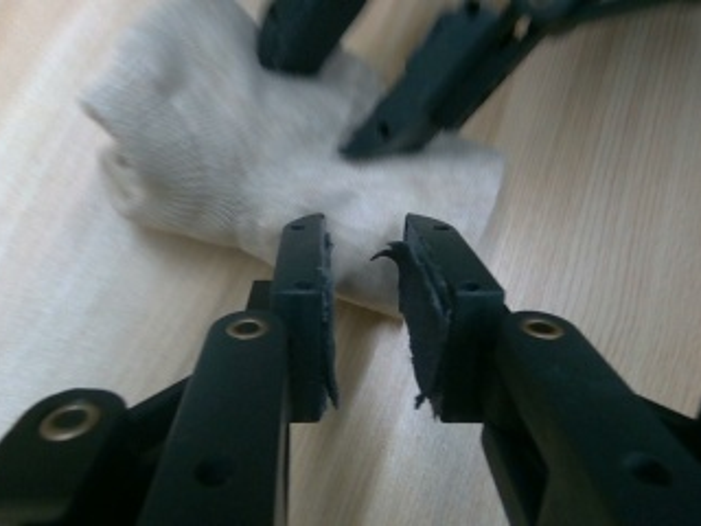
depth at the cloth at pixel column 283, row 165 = 4 inches.
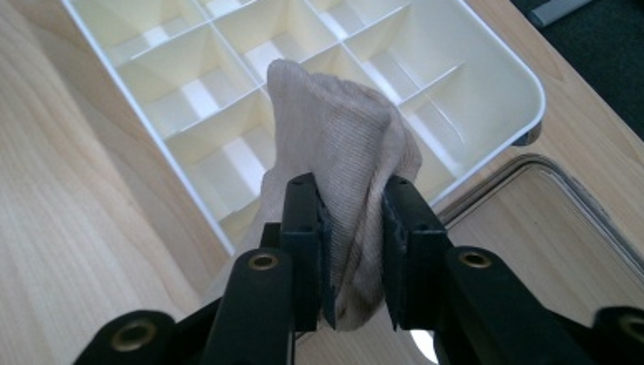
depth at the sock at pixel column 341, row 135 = 3 inches.
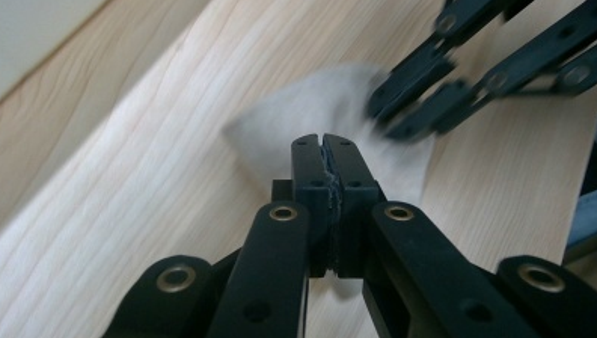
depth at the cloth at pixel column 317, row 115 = 5 inches.
